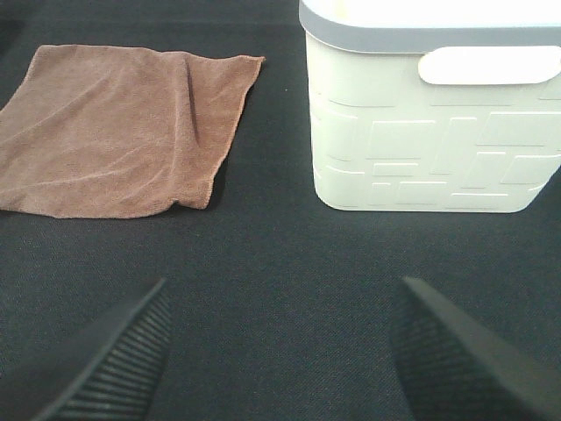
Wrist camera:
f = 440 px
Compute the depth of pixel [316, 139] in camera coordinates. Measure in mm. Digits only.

361

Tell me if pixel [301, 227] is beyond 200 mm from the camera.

yes

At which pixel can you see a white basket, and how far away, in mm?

[429, 131], 321 mm

